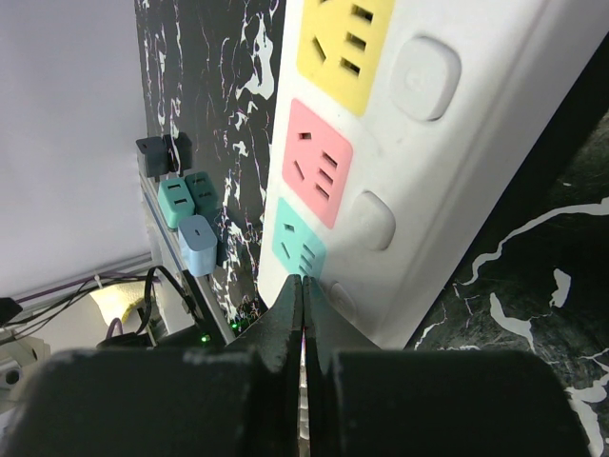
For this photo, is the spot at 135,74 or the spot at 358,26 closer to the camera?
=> the spot at 358,26
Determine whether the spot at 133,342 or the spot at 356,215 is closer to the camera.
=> the spot at 356,215
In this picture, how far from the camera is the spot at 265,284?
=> 192 millimetres
